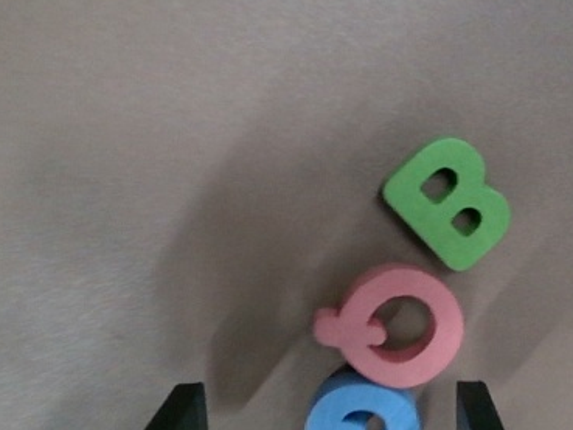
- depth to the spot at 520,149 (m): 0.151
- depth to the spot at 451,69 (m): 0.147
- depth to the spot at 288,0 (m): 0.146
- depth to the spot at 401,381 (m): 0.158
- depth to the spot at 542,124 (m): 0.149
